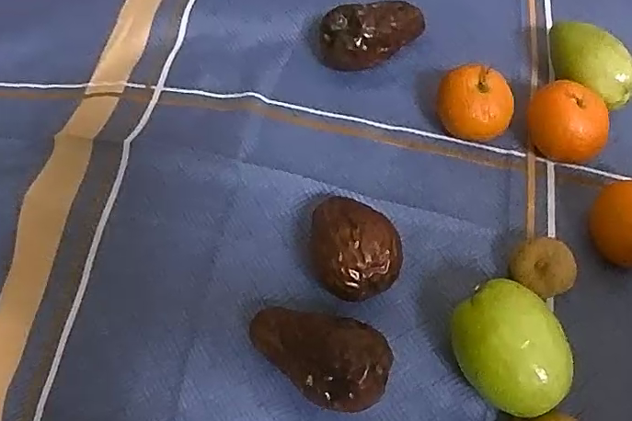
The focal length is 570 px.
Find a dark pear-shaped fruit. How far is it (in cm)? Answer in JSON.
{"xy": [338, 361], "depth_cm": 18.7}
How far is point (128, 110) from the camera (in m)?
0.280
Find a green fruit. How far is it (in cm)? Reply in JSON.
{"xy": [512, 349], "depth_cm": 17.0}
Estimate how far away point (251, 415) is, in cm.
20.8
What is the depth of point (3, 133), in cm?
29.2
